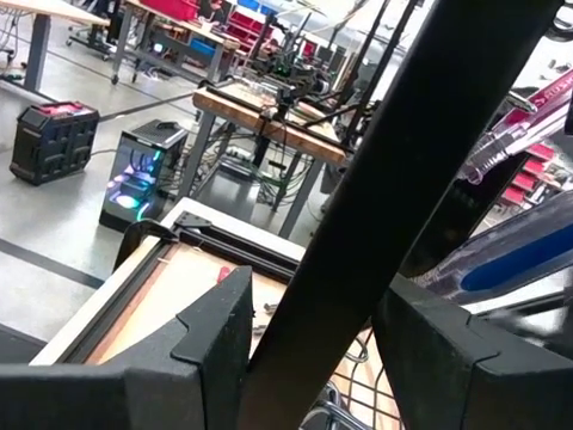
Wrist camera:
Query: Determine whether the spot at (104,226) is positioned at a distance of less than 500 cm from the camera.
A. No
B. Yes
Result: B
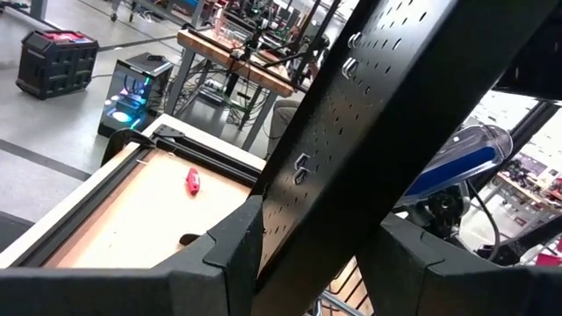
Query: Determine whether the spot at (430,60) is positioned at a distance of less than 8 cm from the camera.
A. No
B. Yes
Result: B
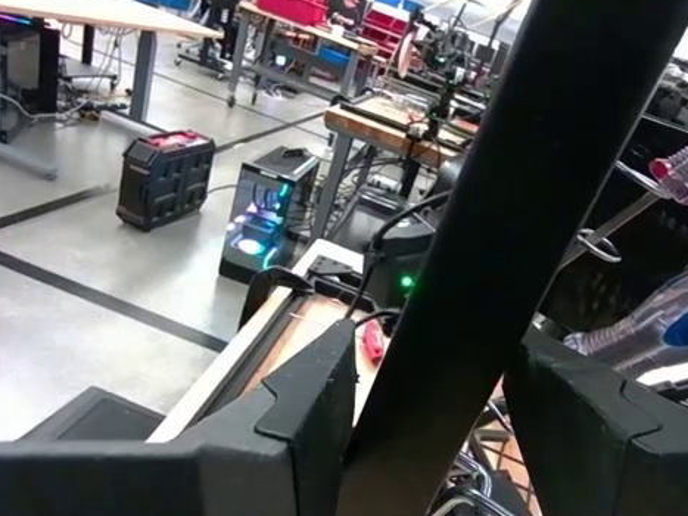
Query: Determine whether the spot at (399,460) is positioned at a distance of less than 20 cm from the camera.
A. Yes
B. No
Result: A
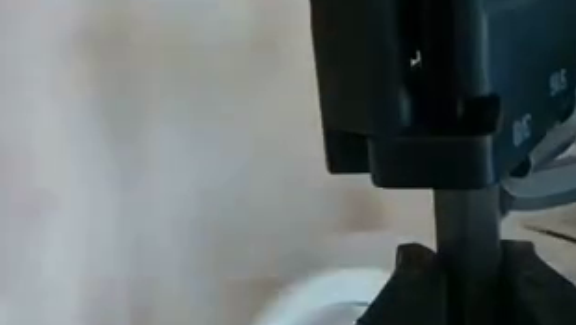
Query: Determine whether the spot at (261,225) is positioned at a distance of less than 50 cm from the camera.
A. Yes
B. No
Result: A
